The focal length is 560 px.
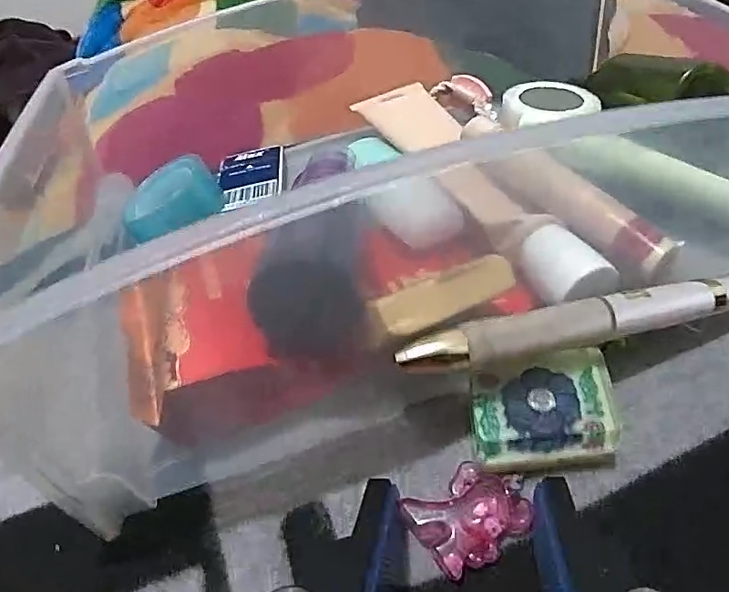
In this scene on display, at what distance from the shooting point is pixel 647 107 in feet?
0.327

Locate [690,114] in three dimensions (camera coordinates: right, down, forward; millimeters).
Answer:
(66, -41, 99)

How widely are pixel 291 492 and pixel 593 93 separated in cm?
19.8

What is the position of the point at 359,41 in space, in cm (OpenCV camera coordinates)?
(-0.6, -11.0, 22.5)

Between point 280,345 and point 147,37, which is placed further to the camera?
point 147,37

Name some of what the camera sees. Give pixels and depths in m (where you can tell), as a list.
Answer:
- silver pen (605,314): 0.125 m
- clear plastic box (377,178)
- pink bear charm (466,522): 0.118 m

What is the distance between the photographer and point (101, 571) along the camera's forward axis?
0.124 metres

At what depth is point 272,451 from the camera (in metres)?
0.138

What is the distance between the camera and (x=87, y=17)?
1414mm

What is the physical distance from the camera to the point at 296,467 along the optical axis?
0.454 feet

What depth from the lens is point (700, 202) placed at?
121 mm

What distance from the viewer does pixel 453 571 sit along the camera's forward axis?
0.366ft

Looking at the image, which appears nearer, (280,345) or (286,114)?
(280,345)

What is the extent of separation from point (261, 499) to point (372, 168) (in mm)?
87

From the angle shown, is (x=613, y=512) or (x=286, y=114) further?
(x=286, y=114)

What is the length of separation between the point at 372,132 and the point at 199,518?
180 millimetres

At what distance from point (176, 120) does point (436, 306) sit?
16.4 cm

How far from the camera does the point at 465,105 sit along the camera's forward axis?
233mm
